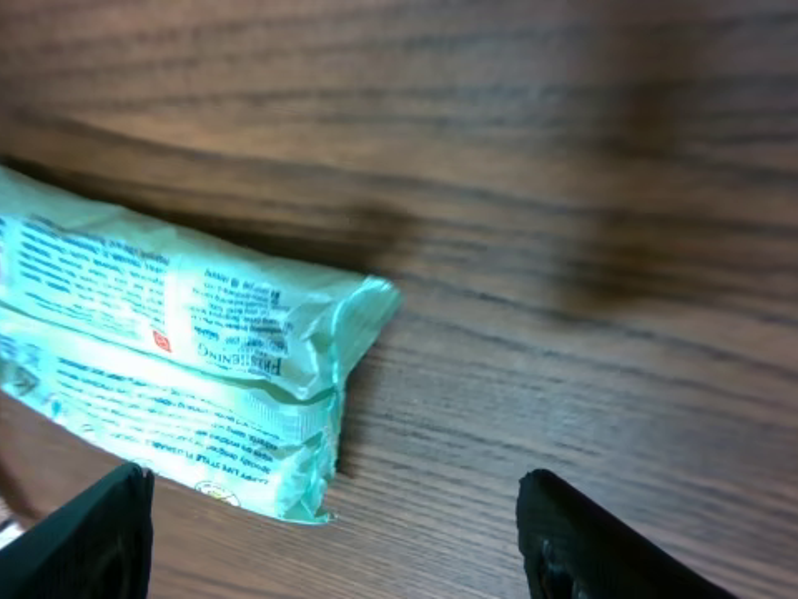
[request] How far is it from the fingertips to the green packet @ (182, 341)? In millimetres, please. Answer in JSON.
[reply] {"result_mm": 52}
